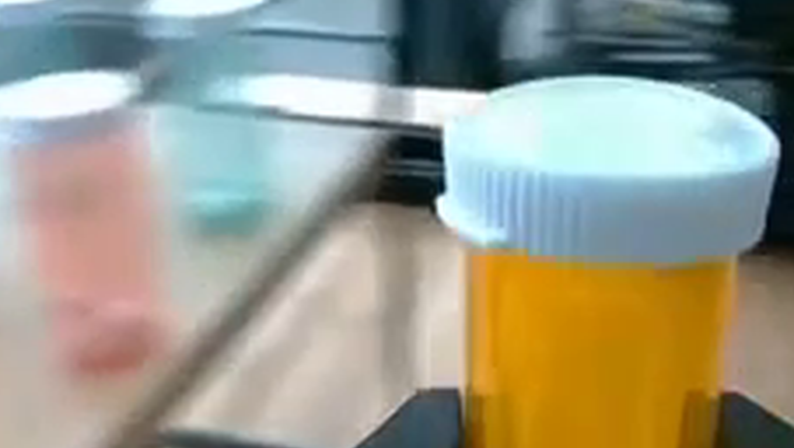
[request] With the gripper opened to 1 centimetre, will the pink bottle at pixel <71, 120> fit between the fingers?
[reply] no
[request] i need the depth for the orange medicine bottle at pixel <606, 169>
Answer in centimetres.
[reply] 8.1 centimetres
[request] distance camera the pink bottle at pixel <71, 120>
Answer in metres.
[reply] 0.225 metres
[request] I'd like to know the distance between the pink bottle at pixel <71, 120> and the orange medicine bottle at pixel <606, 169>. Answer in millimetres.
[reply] 172 millimetres
